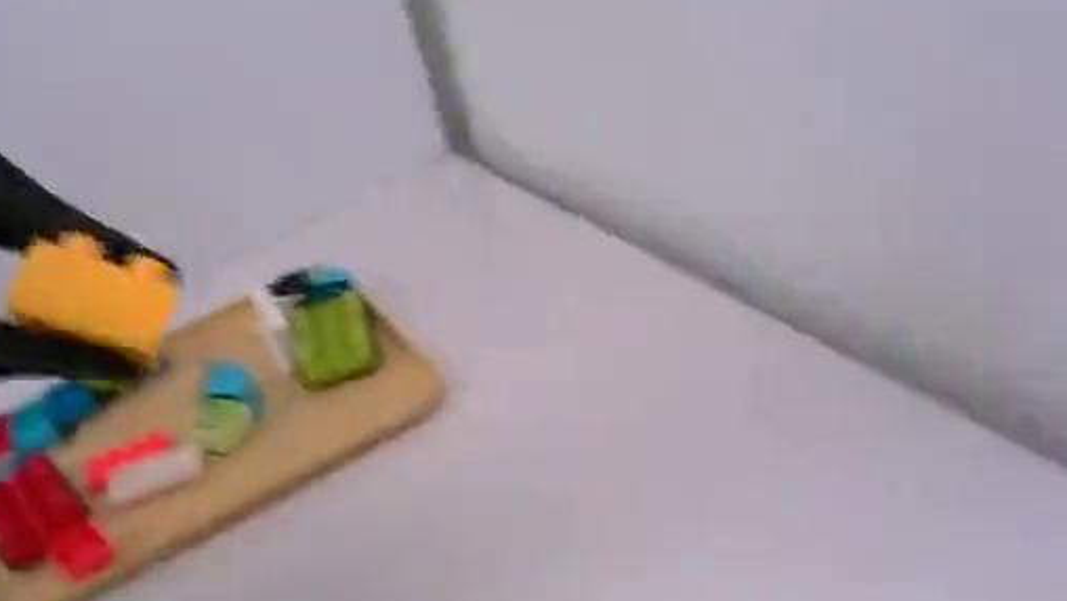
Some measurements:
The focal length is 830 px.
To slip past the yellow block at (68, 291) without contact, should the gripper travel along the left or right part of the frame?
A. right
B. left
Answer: A. right
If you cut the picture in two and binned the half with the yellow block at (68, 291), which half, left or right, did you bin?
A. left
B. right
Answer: A. left
